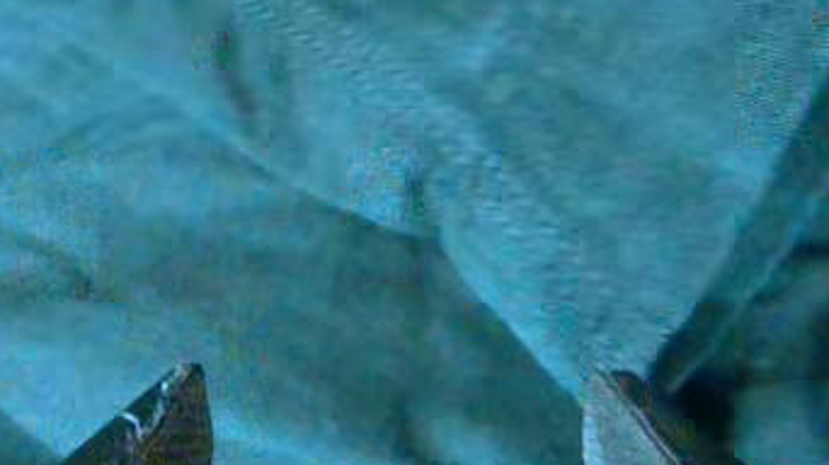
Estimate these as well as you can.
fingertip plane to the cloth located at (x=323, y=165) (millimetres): 81
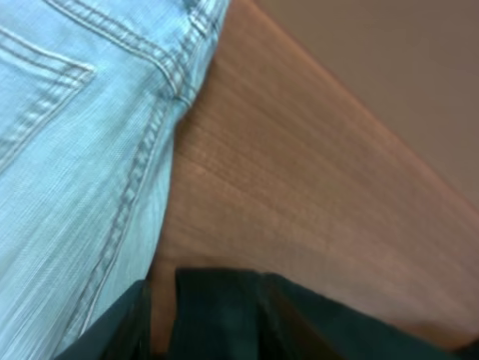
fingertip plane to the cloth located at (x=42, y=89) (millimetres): 77
